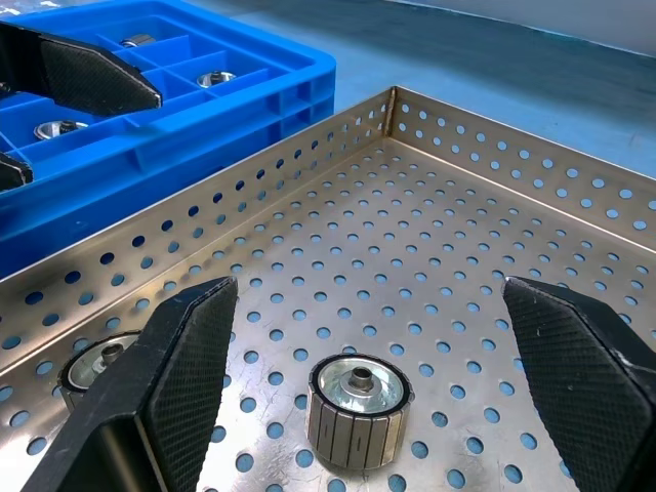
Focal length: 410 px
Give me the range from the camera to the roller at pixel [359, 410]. about 130 millimeters
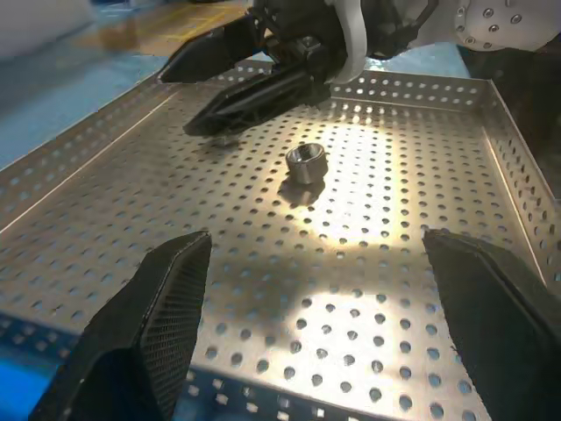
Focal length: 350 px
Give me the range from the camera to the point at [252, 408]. about 155 millimeters
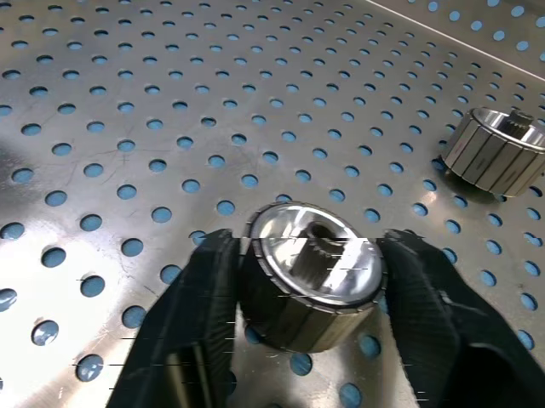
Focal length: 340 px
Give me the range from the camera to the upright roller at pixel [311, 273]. about 83 millimeters
